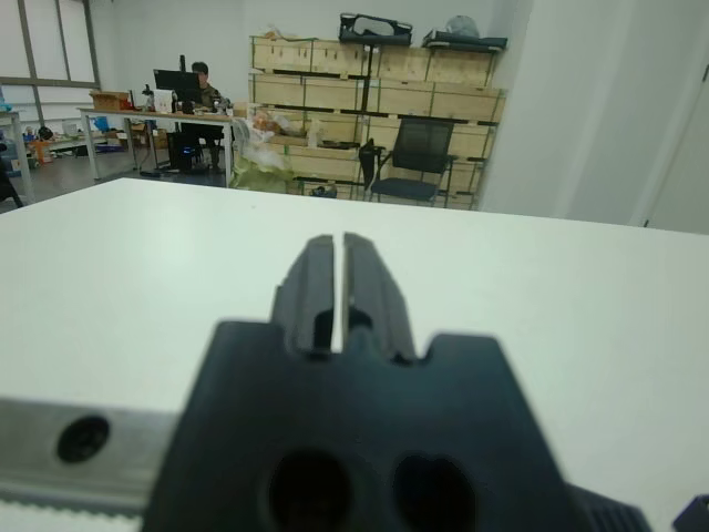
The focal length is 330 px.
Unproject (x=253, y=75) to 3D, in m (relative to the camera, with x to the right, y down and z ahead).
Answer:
(-0.805, -1.887, 3.219)

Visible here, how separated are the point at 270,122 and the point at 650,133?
2.994 meters

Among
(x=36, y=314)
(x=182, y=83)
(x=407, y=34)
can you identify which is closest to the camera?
(x=36, y=314)

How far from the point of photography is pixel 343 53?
2.971 metres

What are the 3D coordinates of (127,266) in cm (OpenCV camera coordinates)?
(-20.7, -0.1, 32.6)

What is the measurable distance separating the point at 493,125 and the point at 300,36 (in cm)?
199.8

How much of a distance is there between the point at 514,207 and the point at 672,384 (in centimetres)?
300.7

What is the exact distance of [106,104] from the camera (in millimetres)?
3380

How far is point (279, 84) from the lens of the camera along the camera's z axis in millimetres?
3191

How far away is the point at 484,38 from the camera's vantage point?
2876 millimetres

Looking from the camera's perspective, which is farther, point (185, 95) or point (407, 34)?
point (185, 95)

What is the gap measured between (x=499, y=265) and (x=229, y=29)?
176.76 inches

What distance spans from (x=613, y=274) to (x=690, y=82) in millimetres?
2940

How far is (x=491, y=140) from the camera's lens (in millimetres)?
2898

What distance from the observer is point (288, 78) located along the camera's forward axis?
3.150m

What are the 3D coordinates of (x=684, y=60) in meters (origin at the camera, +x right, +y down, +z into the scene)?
(2.321, -1.376, 2.028)

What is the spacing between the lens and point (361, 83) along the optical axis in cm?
302.5

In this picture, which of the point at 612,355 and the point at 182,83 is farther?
the point at 182,83

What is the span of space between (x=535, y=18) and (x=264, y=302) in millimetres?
3045

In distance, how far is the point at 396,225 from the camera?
1.673 ft

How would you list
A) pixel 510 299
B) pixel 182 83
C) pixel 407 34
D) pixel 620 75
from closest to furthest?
pixel 510 299
pixel 620 75
pixel 407 34
pixel 182 83

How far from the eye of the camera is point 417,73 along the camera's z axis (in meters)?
2.911

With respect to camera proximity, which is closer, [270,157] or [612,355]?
[612,355]
